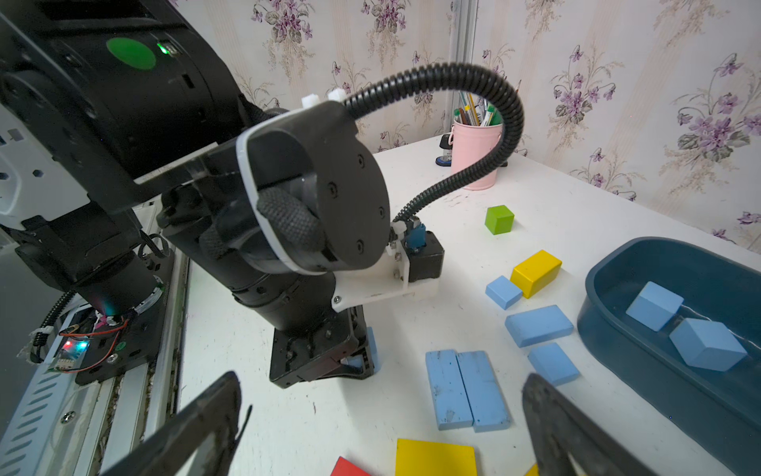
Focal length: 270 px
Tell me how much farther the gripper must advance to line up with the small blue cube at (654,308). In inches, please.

6.3 inches.

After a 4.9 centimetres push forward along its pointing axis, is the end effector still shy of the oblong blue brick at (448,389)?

Yep.

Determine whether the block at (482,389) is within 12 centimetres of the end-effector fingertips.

Nope.

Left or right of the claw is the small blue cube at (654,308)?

Right.

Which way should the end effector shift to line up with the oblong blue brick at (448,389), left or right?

Right.

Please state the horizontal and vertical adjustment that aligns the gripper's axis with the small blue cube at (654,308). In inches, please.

11.2 inches right and 4.0 inches down.

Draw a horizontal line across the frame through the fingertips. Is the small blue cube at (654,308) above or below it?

Above.

